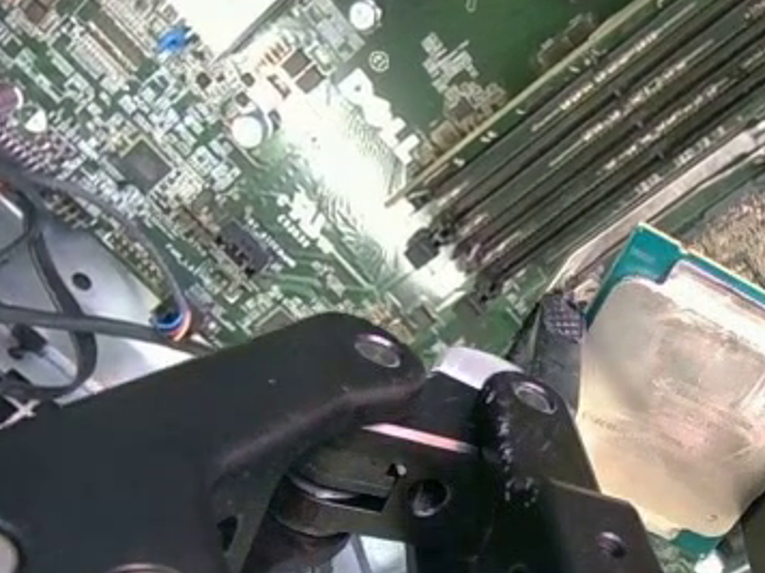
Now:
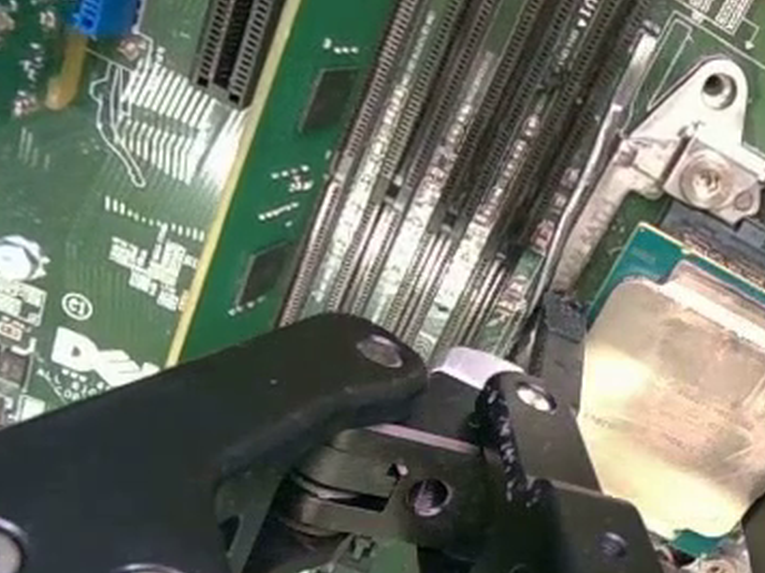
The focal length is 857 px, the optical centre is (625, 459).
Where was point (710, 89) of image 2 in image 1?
out of view
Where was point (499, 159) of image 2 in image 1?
[686, 101]
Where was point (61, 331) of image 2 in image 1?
[357, 72]
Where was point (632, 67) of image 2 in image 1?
out of view
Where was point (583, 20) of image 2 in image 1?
out of view
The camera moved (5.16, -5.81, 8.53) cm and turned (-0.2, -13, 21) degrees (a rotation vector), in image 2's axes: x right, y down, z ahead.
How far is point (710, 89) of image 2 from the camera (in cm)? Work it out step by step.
Match in image 1: out of view, so can't triangulate
Depth ≈ 13.7 cm
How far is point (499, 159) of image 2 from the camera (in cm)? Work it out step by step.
Match in image 1: (686, 101)
Lens distortion: small
Corrected for the turn = (686, 101) rotated by (0.2, 13, -21) degrees = (744, 55)
Disparity in x = 744 - 499 = 245 px
Pixels from centre = 744 - 625 = 119 px
Depth = (focal length * move right - pixels from centre * move ahead) / disparity = (857 * 5.16 - 119 * 8.53) / 245 = (4422.12 - 1015.07) / 245 = 3407.05 / 245 = 13.9 cm
